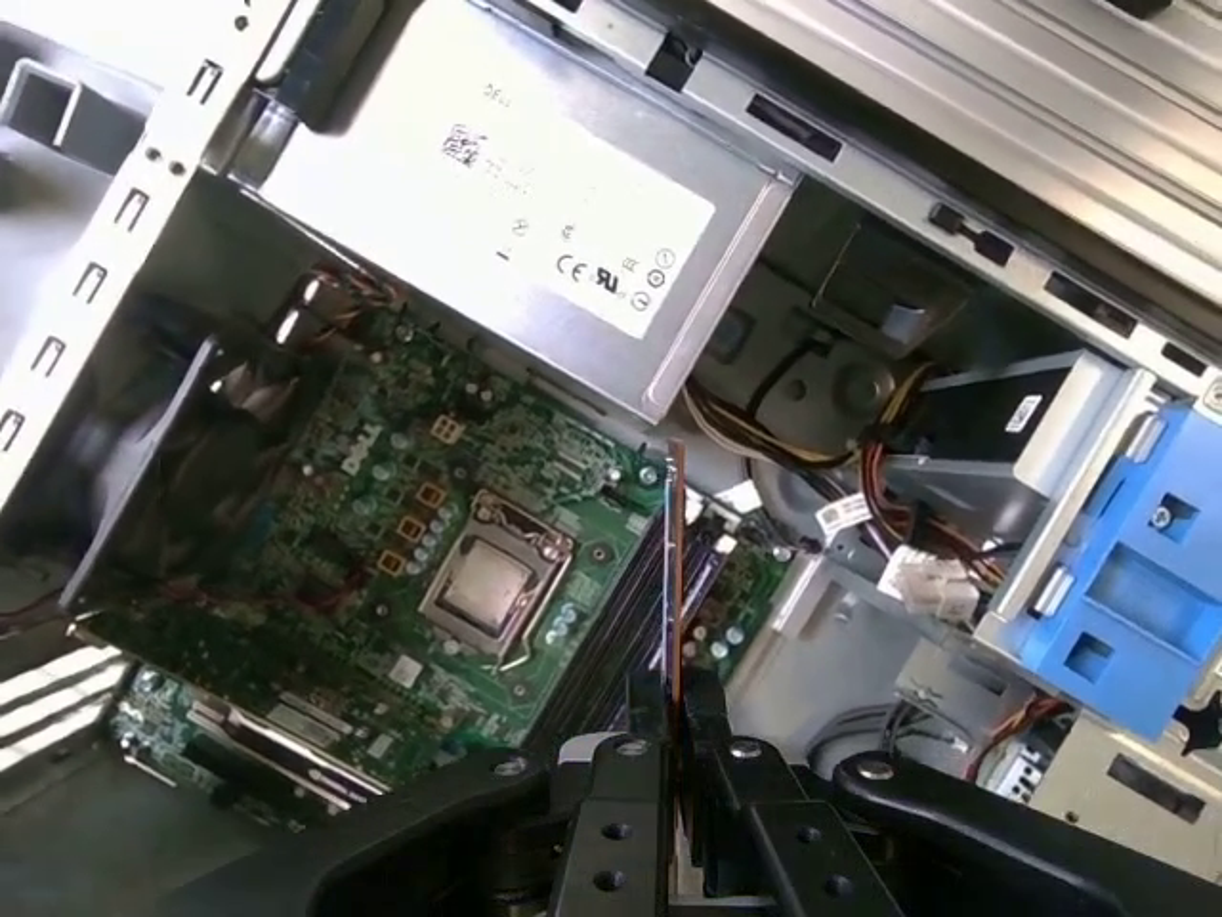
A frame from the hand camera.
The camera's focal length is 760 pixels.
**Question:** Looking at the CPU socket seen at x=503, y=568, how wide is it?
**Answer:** 50 mm

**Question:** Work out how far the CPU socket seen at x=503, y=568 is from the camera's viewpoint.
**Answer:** 351 mm

